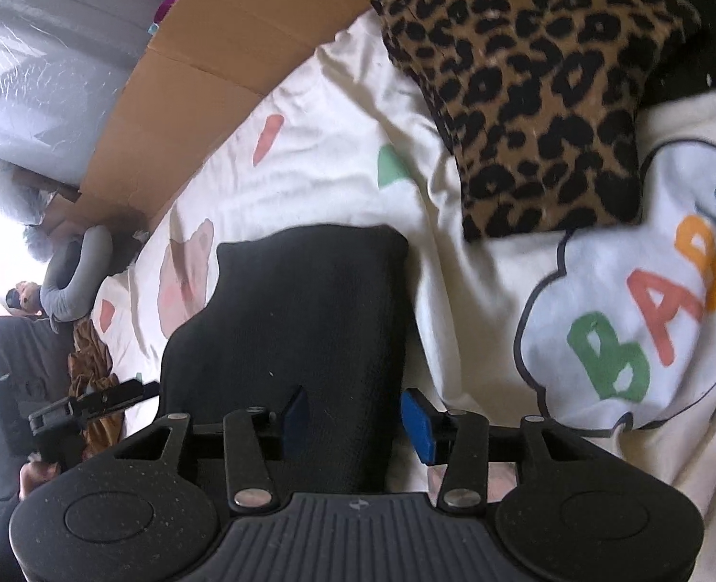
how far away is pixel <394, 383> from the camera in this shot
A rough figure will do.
18cm.

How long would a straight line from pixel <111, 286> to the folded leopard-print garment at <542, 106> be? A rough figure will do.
84cm.

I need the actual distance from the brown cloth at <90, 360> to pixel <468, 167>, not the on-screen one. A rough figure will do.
84cm.

